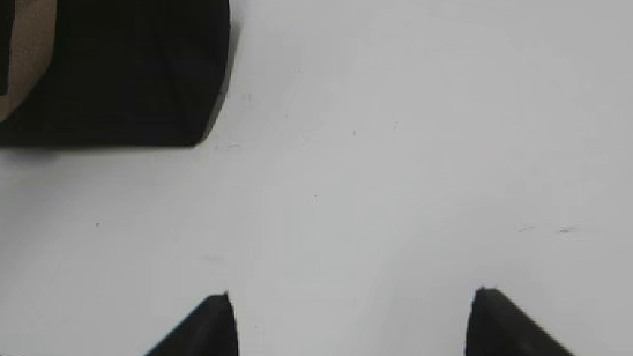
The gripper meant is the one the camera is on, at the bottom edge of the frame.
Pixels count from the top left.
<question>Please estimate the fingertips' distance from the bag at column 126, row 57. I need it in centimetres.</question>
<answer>around 32.3 centimeters</answer>
